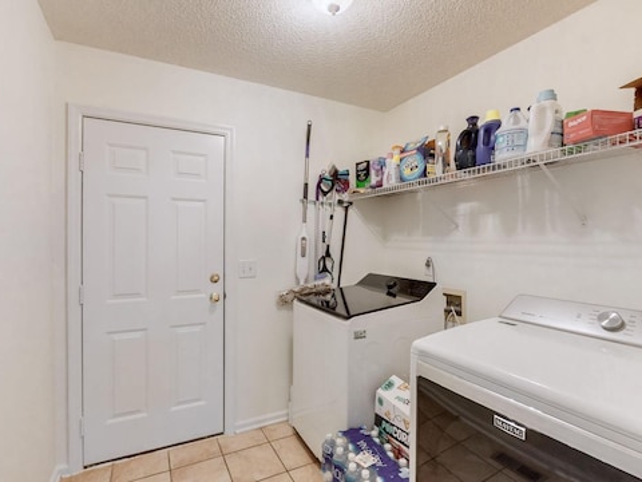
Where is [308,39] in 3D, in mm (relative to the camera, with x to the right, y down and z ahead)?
(-71, -1046, 1768)

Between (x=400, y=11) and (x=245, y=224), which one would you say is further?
(x=245, y=224)

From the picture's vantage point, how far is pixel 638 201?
1.37 meters

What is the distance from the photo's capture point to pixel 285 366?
7.71 feet

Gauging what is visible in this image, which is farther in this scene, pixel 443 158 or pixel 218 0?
pixel 443 158

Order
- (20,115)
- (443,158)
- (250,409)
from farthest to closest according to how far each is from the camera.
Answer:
(250,409) > (443,158) > (20,115)

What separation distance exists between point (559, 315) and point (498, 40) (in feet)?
4.53

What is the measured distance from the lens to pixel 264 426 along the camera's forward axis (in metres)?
2.26

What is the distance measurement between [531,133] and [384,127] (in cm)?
150

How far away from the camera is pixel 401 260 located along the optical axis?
8.29ft

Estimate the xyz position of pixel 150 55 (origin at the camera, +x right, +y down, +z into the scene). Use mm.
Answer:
(-976, -1055, 1890)

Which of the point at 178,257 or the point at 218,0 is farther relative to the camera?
the point at 178,257

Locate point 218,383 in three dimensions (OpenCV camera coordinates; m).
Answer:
(-0.66, 0.91, 2.14)

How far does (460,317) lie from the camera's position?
80.3 inches

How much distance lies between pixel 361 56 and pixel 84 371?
2.33m

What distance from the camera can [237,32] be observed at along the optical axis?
1698mm

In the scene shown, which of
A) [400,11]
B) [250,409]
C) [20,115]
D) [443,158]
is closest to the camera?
[20,115]

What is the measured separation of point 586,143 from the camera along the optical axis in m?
1.22

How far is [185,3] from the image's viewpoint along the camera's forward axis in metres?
1.47

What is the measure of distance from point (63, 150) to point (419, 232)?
2.18 meters

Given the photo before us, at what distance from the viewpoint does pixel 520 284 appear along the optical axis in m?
1.76

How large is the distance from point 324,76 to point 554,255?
5.32 ft

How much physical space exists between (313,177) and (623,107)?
164 centimetres
